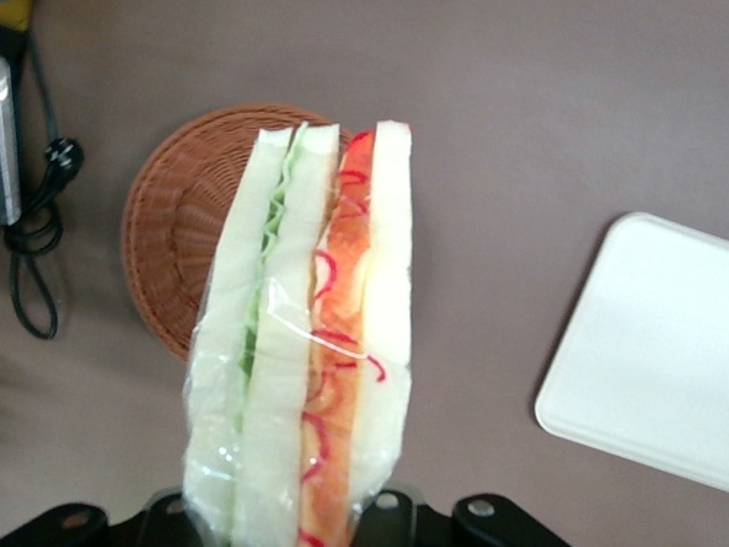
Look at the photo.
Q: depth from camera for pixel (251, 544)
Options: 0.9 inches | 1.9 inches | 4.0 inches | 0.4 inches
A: 4.0 inches
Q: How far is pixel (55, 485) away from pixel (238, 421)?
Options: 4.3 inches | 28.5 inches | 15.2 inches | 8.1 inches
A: 28.5 inches
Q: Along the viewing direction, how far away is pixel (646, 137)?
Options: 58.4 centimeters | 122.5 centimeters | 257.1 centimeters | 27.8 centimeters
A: 58.4 centimeters
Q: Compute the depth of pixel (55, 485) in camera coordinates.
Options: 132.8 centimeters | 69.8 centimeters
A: 69.8 centimeters
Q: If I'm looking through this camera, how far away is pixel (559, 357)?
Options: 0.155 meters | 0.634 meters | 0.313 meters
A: 0.634 meters
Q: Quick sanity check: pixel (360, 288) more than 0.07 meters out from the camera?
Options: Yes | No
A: Yes
